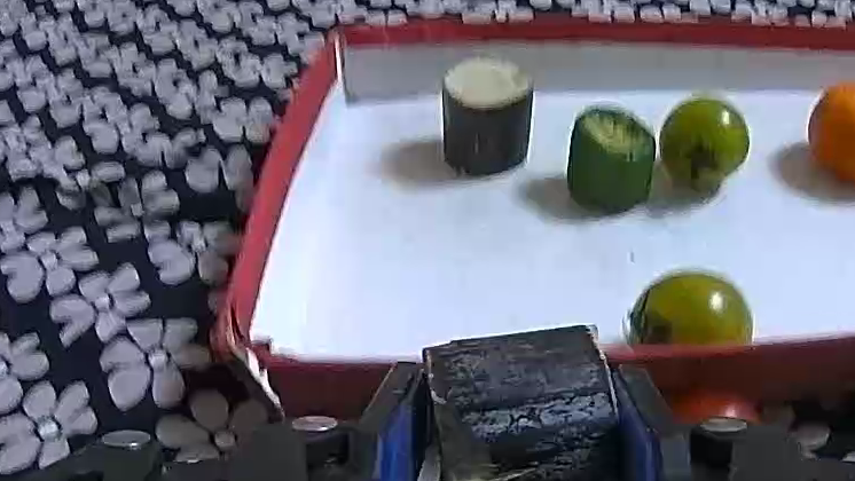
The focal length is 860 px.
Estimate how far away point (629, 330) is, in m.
0.233
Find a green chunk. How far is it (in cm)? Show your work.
Position in the image: (609, 159)
Opposite edges: (605, 214), (617, 107)
Size in pixels = √((617 - 605)² + (214 - 107)²) = 108 px
Actual size ≈ 4.0 cm
Distance = focal length · actual size / size in pixels = 860 · 4.0 / 108 = 31.9 cm
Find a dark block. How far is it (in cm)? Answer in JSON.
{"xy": [523, 420], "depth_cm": 12.8}
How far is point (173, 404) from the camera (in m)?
0.229
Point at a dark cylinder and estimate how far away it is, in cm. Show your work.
Position in the image: (486, 113)
Opposite edges: (486, 57), (486, 176)
Size in pixels = 176 - 57 = 119 px
Actual size ≈ 4.6 cm
Distance = focal length · actual size / size in pixels = 860 · 4.6 / 119 = 33.2 cm
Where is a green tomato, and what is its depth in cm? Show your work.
Position in the image: (704, 143)
Opposite edges: (667, 175), (736, 109)
Size in pixels = √((736 - 667)² + (175 - 109)²) = 95 px
Actual size ≈ 3.5 cm
Distance = focal length · actual size / size in pixels = 860 · 3.5 / 95 = 31.7 cm
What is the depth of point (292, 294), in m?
0.261
